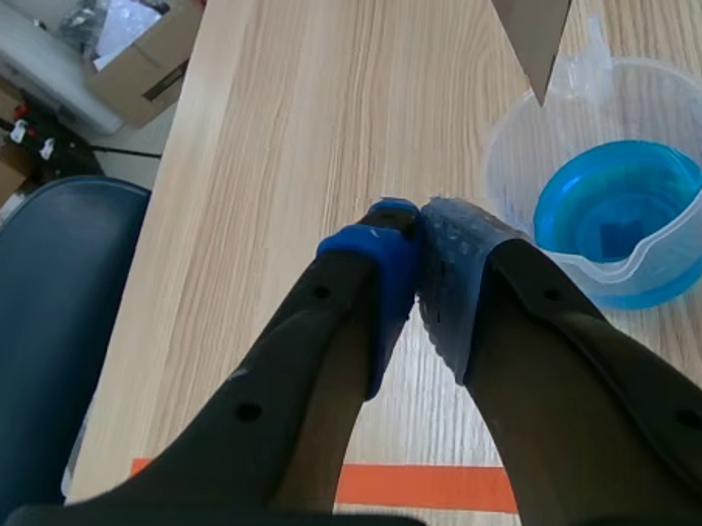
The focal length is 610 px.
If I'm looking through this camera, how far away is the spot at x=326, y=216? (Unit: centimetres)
About 43cm
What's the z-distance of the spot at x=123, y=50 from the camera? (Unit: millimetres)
About 1982mm
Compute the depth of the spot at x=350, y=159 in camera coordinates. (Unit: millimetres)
About 437mm
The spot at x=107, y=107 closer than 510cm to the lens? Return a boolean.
True
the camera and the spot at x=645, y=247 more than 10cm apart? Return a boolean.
True
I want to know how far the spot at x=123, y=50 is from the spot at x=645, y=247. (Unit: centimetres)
About 209cm
